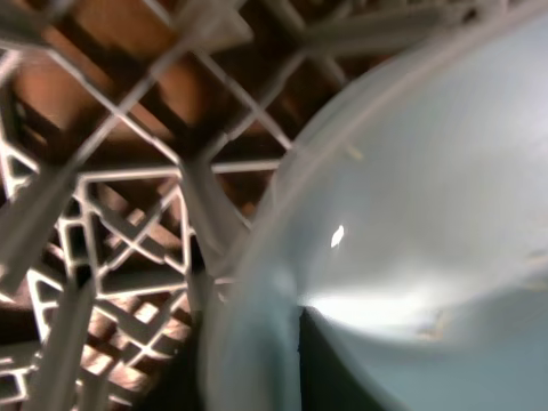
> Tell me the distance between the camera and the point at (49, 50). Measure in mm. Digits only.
127
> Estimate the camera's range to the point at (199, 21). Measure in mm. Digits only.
145
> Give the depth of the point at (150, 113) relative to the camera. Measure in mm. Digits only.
151
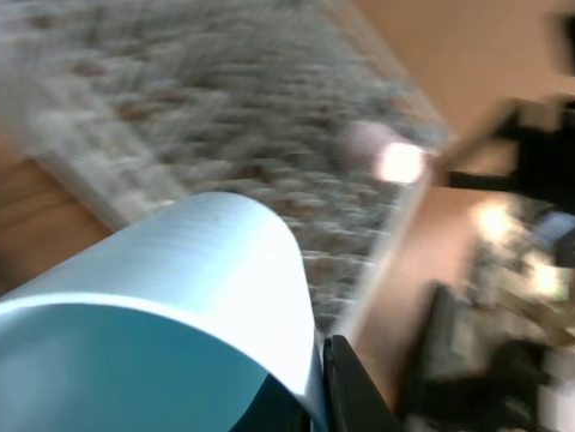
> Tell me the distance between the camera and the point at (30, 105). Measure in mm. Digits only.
289
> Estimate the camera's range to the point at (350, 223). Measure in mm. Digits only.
514
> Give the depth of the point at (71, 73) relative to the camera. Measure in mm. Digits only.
370
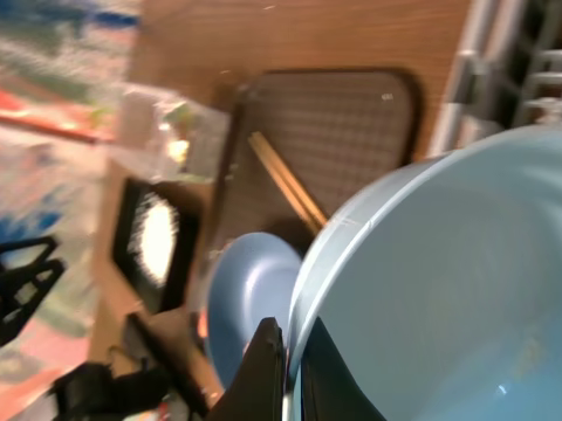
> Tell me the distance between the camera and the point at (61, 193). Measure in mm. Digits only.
981
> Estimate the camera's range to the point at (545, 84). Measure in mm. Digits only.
261
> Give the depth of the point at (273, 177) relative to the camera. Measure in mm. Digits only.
491
